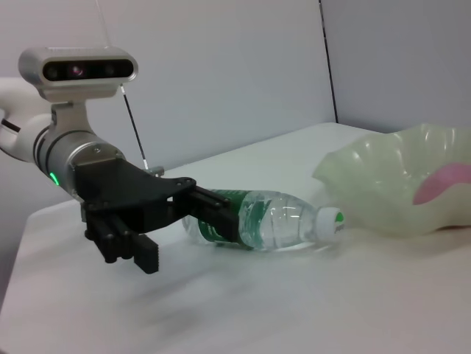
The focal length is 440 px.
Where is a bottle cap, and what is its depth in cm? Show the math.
Location: (329, 220)
Endpoints: (330, 207), (330, 242)
Size in the image = 242 - 207 = 35 px
Actual size: about 3.3 cm
Depth = focal length * actual size / size in the image = 440 * 3.3 / 35 = 41.5 cm
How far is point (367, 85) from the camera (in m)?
0.808
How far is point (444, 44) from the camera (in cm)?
60.7
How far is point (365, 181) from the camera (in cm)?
53.9
